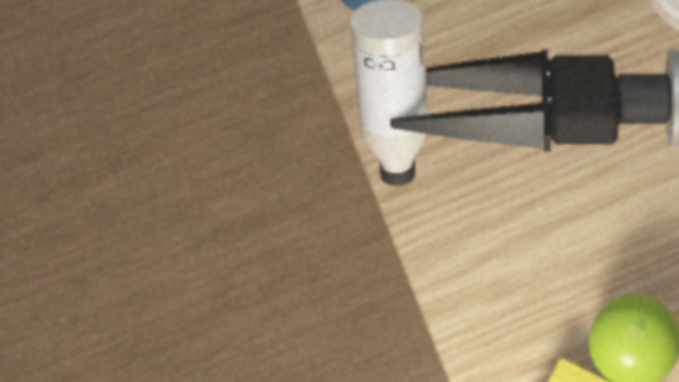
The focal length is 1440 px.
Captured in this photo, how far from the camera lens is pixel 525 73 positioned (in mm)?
1160

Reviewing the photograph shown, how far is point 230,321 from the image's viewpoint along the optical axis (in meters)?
2.23

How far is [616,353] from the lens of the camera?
3.953 feet

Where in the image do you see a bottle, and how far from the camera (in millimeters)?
[390,82], 1110 millimeters

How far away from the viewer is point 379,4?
112.1 cm
